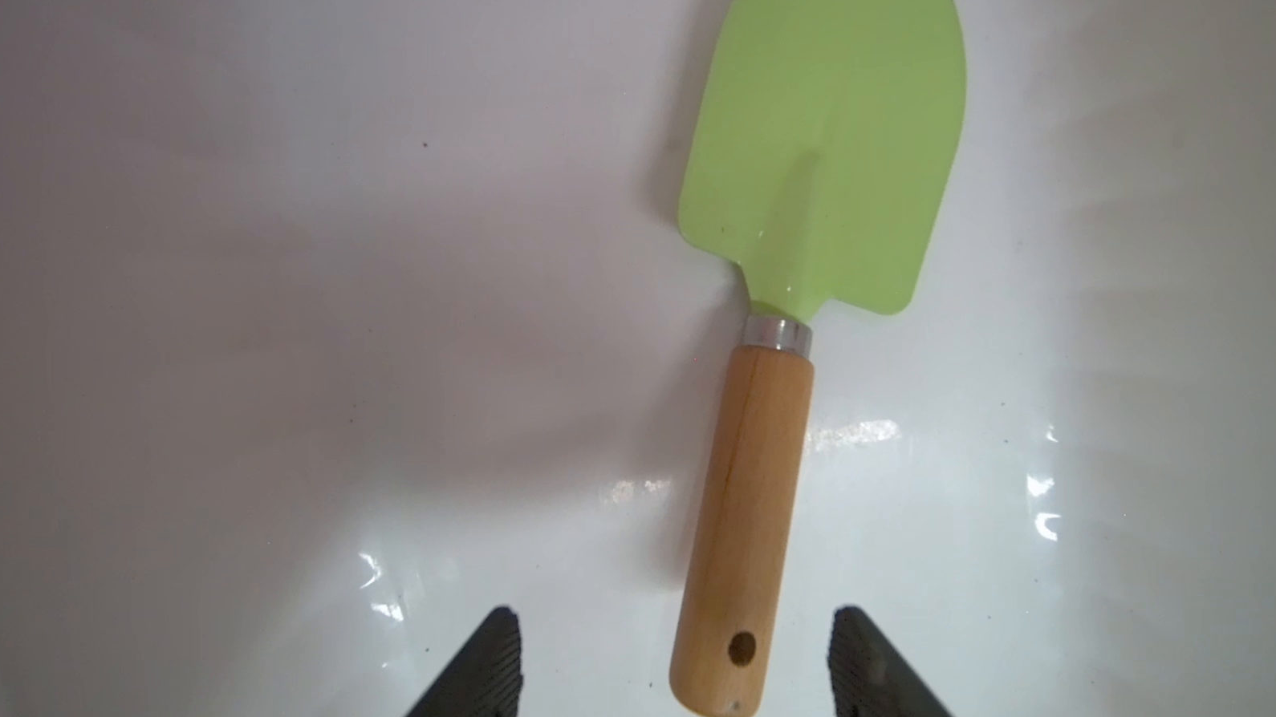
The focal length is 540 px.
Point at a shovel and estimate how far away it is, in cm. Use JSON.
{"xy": [834, 96], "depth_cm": 13.3}
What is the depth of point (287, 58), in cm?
12.9
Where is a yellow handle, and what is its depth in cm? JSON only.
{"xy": [721, 648], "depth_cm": 12.6}
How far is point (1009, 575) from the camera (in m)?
0.163
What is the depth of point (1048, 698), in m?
0.168
